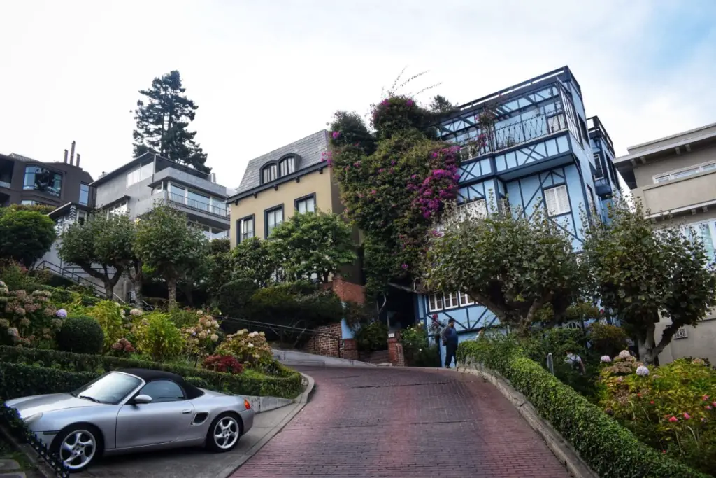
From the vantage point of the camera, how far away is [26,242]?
30.5 meters

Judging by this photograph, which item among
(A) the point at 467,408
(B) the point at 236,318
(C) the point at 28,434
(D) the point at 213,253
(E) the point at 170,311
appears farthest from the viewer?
(D) the point at 213,253

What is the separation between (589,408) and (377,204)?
19.5 metres

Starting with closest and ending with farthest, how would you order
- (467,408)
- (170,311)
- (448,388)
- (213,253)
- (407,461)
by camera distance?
(407,461)
(467,408)
(448,388)
(170,311)
(213,253)

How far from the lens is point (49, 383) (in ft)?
31.8

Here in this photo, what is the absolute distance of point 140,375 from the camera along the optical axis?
30.7 ft

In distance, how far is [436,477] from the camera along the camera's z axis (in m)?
8.26

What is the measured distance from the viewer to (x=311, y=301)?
1013 inches

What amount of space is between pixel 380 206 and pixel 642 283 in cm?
1440

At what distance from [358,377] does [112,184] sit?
34.0m

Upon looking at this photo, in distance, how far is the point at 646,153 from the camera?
73.7ft

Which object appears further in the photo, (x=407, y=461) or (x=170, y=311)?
(x=170, y=311)

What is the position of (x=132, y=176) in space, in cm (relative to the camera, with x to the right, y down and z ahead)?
(-1597, -441, 4400)

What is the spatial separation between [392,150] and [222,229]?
19.4m

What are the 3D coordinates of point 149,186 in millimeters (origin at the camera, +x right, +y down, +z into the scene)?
(-13965, -3509, 41562)

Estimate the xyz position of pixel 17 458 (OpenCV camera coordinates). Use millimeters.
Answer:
(-4118, 2649, 7520)

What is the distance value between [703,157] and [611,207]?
7.71m

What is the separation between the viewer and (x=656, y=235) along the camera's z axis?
1572 centimetres

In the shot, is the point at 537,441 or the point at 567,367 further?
the point at 567,367

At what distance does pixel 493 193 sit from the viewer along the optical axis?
26.1 metres

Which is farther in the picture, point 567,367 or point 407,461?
point 567,367

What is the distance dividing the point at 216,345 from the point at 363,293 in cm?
1037

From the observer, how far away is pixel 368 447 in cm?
995
